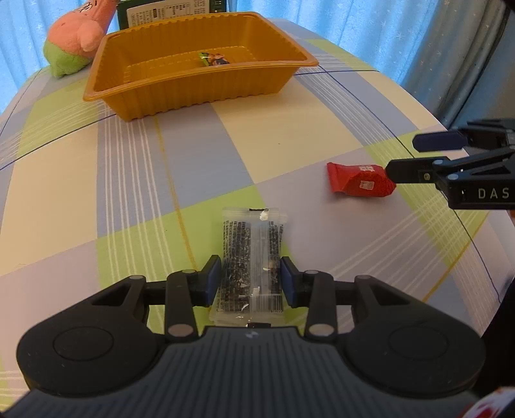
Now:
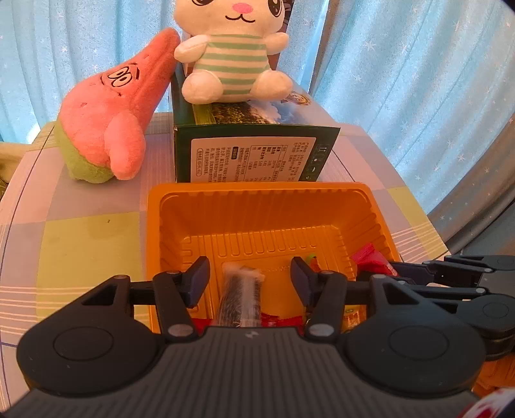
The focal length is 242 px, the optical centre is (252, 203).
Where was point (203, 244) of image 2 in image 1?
[140, 69]
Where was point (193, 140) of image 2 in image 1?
[128, 9]
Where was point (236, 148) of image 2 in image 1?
[155, 9]
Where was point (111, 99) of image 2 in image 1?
[81, 17]
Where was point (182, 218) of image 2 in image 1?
[124, 50]
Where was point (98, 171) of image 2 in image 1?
[73, 58]
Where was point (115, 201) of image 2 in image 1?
[85, 74]
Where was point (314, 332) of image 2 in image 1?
on the gripper
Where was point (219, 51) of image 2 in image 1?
out of view
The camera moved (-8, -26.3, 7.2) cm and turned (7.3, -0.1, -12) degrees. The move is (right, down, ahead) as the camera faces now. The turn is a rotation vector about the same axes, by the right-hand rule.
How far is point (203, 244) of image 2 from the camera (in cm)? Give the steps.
Match in image 1: (140, 69)
Lens distortion: too large to triangulate
Estimated depth ~ 27.5 cm
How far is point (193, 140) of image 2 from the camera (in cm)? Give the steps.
Match in image 1: (128, 9)
Lens distortion: too large to triangulate
Estimated depth ~ 23.5 cm
